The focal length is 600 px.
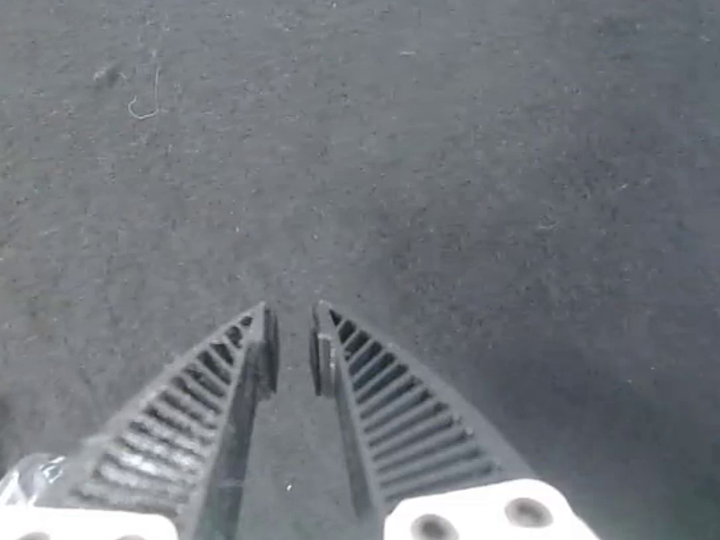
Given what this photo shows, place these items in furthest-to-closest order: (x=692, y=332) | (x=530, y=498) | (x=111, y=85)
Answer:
(x=111, y=85) > (x=692, y=332) > (x=530, y=498)

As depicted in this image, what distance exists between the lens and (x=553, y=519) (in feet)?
0.268

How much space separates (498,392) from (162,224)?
0.380ft

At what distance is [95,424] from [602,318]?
150 millimetres

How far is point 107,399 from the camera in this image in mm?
183

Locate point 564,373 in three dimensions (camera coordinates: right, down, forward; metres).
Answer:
(0.054, 0.027, 0.163)

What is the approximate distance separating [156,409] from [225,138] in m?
0.119

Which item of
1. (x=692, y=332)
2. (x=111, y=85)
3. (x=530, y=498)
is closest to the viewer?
(x=530, y=498)

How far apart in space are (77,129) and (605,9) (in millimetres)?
179

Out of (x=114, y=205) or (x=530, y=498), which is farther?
(x=114, y=205)

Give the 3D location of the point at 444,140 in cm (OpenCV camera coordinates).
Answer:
(2.6, -4.0, 18.4)

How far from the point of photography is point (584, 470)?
158mm

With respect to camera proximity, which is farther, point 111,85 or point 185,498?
point 111,85

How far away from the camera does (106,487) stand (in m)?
0.085

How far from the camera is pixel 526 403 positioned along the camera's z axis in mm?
163

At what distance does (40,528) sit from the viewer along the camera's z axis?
76 mm

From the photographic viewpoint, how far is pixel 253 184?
191mm

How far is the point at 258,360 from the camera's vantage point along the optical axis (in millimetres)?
121

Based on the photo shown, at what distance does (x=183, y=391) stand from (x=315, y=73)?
0.126m

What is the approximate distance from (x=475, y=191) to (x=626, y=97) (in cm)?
5.1

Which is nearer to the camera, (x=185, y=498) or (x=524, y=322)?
(x=185, y=498)

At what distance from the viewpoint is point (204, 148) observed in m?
0.197

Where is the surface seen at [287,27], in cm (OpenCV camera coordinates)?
(-2.5, -8.3, 20.2)
